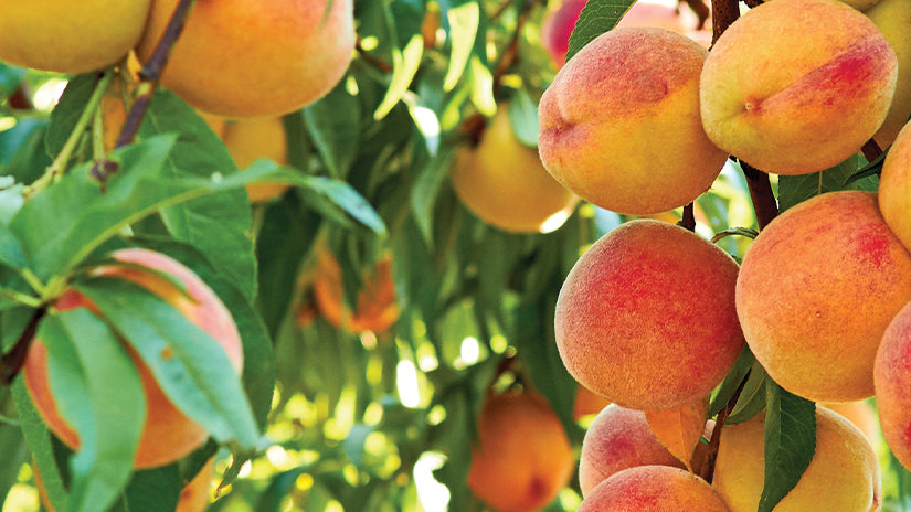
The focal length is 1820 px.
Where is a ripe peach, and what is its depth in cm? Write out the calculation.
Location: (157, 406)
Edges: (80, 446), (179, 263)
Size in the image = sqrt((179 - 80)**2 + (446 - 263)**2) = 208 px
Real size ~ 7.9 cm
Distance from the camera = focal length * real size / size in the image = 1820 * 7.9 / 208 = 69.1 cm
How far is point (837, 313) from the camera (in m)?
0.605
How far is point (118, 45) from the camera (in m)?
0.848
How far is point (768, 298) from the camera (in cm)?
61.5
